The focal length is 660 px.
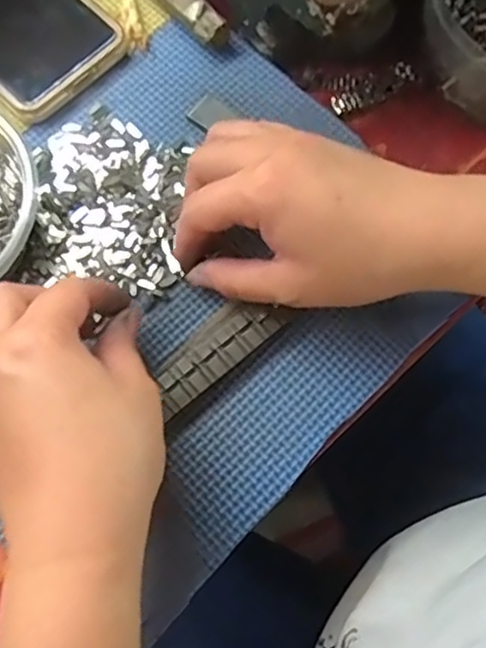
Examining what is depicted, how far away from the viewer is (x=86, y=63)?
367 mm

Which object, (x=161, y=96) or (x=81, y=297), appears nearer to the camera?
(x=81, y=297)

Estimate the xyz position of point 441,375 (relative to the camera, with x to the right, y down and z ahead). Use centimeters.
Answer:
(13.2, 3.5, 43.8)

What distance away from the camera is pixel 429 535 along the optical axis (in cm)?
37.6

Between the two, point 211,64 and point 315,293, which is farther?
point 211,64

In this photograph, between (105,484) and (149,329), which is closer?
(105,484)

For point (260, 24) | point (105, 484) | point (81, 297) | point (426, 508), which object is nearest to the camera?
point (105, 484)

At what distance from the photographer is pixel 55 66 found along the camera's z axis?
1.190 ft

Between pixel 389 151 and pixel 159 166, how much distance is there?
13.0cm

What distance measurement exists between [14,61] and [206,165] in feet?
0.47

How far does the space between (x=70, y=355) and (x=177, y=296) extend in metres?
0.10

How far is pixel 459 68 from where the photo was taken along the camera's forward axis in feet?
1.20

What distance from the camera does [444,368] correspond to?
43.8 centimetres

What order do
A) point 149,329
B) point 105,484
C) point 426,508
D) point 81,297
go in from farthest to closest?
point 426,508 → point 149,329 → point 81,297 → point 105,484

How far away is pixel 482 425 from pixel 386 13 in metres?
0.26

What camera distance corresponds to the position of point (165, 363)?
321 millimetres

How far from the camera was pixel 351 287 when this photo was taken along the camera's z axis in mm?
282

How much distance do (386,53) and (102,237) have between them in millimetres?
195

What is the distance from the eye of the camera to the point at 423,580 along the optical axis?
34.4 cm

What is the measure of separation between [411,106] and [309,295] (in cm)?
16.0

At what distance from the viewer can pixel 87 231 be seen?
337 millimetres

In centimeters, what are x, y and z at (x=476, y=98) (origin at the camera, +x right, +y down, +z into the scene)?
(12.9, -12.4, 37.1)

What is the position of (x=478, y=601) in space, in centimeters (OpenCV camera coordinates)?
(11.2, 13.2, 31.0)
